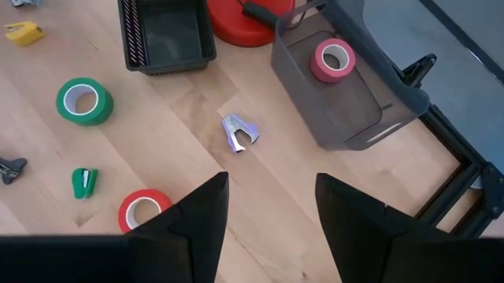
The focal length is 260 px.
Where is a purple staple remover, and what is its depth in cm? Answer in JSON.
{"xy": [233, 124], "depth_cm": 36.0}
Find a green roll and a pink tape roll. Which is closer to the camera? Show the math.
Green roll: pixel (81, 86), depth ≈ 33.5 cm
Pink tape roll: pixel (333, 46), depth ≈ 38.3 cm
Comparison: 33.5 < 38.3
Answer: green roll
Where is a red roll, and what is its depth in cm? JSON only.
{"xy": [151, 195], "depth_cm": 32.5}
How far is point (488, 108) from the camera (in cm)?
143.9
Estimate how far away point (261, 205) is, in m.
0.359
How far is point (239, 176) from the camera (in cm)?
36.3
